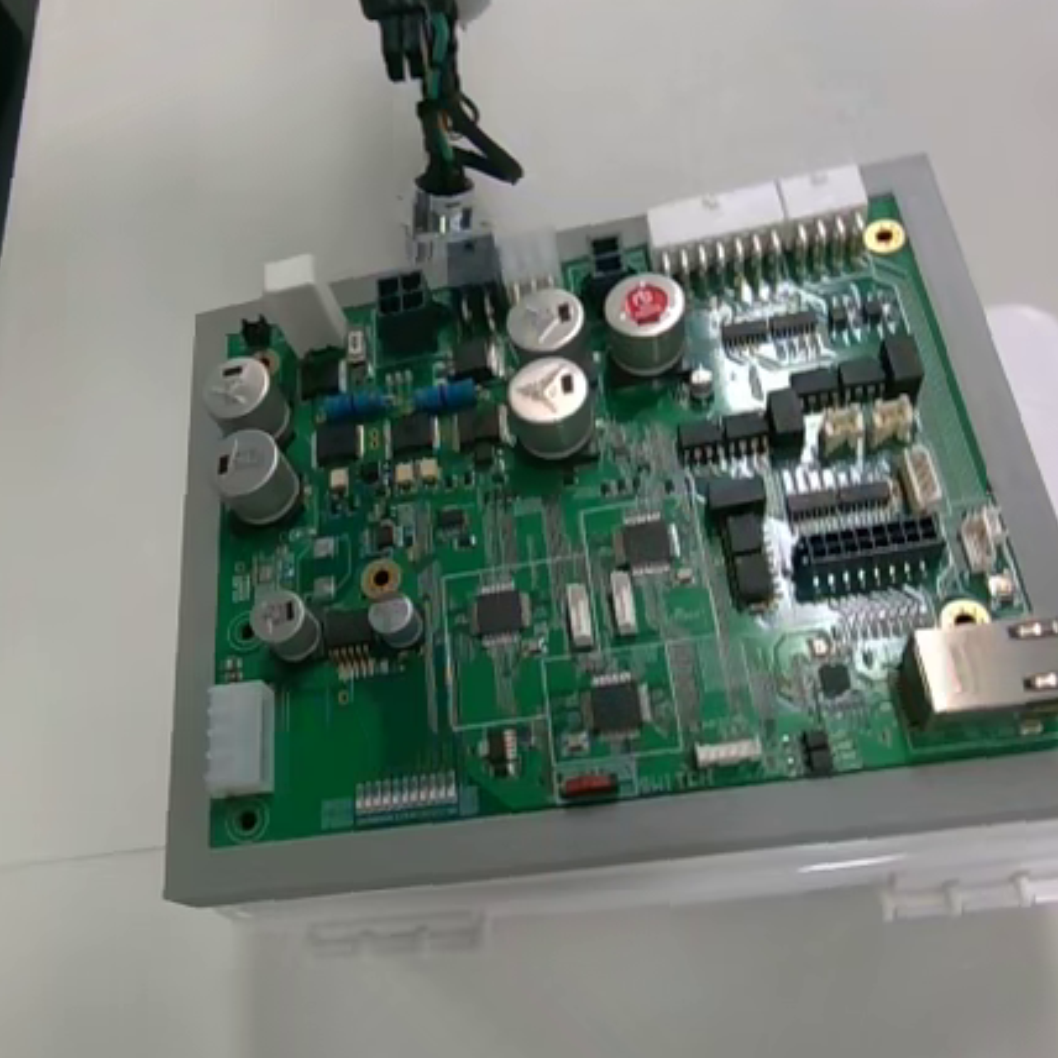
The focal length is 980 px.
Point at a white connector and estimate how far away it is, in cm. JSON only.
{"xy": [243, 720], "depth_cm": 20.8}
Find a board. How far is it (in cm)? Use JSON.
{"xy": [495, 693], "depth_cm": 20.6}
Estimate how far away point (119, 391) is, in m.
0.476
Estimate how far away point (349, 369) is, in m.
0.248
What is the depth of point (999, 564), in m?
0.189
